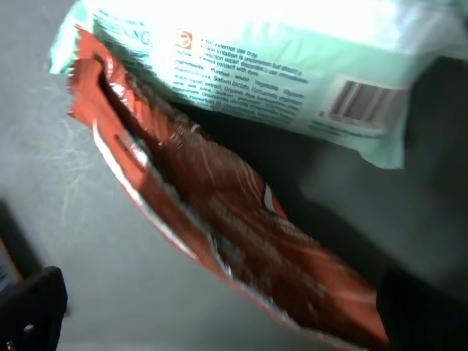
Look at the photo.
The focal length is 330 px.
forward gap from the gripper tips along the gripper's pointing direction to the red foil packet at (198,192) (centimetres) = 2.5
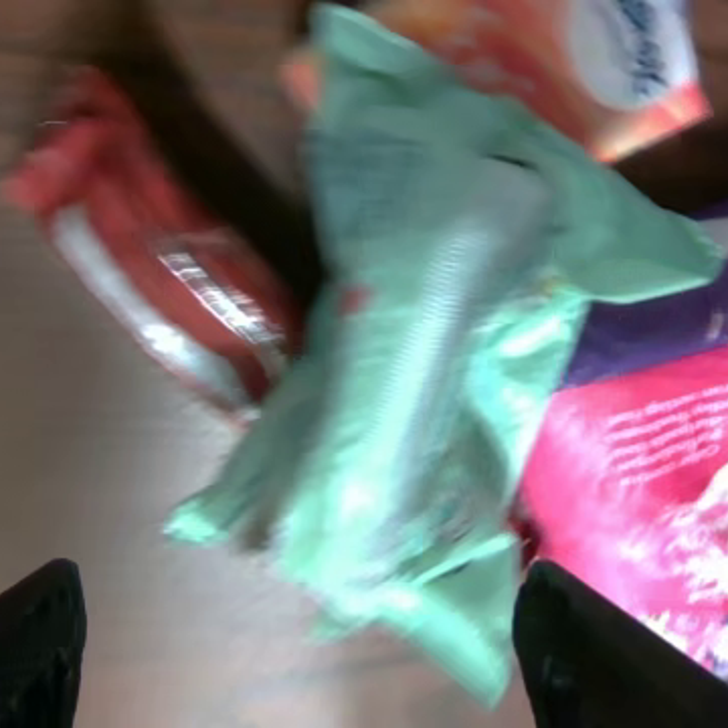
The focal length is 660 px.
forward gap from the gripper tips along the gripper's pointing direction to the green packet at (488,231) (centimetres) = 3.1
